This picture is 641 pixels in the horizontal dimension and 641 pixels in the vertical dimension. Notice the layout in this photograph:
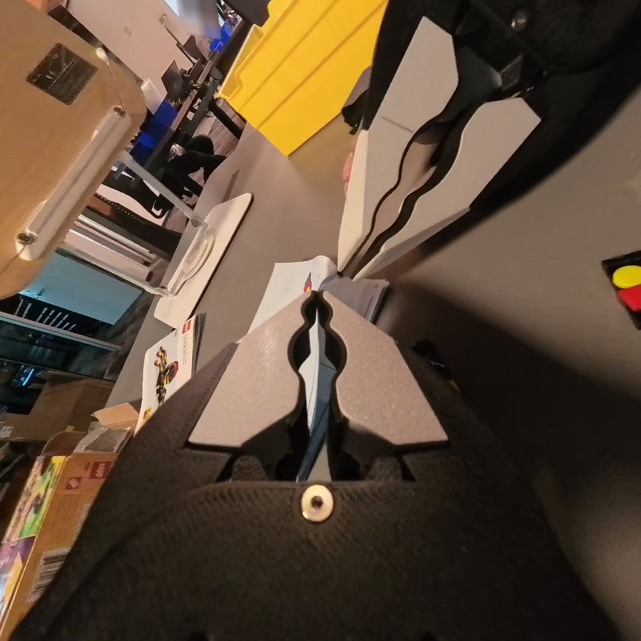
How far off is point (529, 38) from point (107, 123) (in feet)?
1.36

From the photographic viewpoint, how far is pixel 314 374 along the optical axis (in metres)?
0.17

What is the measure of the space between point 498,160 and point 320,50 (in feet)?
0.86

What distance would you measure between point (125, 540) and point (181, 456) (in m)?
0.02

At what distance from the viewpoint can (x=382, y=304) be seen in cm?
16.9

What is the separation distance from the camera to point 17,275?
27.5 centimetres

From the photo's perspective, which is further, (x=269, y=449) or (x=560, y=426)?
(x=560, y=426)

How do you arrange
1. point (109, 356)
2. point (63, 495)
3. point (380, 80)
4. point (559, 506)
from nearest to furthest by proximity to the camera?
point (559, 506), point (380, 80), point (63, 495), point (109, 356)

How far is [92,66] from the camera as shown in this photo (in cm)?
33.6

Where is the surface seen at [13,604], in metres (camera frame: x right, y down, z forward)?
(-0.246, 0.227, 0.215)

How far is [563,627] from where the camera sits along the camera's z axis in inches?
1.48

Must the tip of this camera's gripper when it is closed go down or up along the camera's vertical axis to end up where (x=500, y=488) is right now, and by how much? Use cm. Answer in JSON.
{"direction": "down", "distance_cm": 5.0}

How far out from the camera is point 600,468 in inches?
3.41

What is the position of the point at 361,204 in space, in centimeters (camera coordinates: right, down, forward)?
(1.9, -5.5, 12.7)

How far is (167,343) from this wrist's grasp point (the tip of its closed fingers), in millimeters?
270

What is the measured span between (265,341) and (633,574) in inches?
4.97

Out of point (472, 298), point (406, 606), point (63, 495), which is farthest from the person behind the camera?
point (63, 495)

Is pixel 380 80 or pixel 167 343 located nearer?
pixel 380 80

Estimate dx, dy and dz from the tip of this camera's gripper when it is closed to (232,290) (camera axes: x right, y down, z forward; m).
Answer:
(-0.102, -0.019, 0.159)

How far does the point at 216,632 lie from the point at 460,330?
0.13 m

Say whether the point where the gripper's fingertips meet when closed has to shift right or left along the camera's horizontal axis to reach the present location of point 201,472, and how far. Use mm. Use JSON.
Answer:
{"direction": "left", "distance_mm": 26}

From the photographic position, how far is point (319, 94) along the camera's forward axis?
0.31m

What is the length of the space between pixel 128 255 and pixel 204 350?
16.086 feet

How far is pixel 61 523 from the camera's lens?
248 mm

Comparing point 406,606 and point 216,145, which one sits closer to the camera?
point 406,606

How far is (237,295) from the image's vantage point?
299 mm

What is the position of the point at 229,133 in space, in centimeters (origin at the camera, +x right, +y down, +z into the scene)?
(-142.0, -292.5, 419.7)
